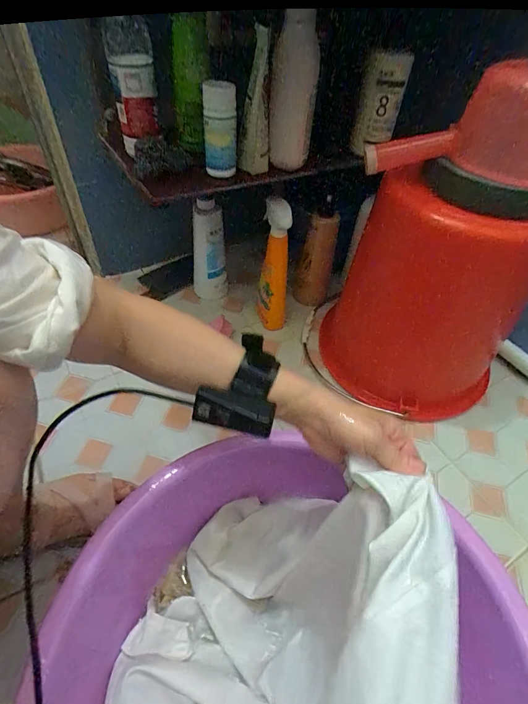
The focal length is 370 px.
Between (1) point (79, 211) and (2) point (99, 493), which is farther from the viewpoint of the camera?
(1) point (79, 211)

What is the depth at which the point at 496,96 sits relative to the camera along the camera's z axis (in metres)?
0.47

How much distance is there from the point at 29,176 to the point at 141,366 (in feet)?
3.05

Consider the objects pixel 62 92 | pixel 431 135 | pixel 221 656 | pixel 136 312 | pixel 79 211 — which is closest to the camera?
pixel 136 312

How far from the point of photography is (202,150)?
0.57 metres

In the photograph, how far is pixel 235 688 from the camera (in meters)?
0.39

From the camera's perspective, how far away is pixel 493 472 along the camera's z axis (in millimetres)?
636

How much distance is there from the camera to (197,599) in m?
0.45

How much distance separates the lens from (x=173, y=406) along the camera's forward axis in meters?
0.64

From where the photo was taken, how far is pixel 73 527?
48.8 cm

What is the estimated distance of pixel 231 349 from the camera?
34.1 centimetres

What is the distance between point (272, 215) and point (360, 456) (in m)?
0.47

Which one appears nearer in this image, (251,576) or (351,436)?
(351,436)

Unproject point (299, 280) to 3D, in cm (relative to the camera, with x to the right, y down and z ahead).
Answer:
(8.5, -17.0, 87.7)

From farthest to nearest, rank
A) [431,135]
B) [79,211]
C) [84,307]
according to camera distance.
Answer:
[79,211] → [431,135] → [84,307]

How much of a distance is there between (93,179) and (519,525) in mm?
966

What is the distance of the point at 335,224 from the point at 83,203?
519 mm

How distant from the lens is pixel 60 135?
680 millimetres

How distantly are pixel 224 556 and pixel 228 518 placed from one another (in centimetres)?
4.5

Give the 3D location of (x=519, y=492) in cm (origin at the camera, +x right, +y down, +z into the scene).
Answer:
(42.7, 23.4, 61.5)

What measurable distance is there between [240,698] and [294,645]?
0.07 meters

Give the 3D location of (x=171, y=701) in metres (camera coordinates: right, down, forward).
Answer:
(-0.090, 0.339, 0.356)

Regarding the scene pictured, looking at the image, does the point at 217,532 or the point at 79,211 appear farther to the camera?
the point at 79,211
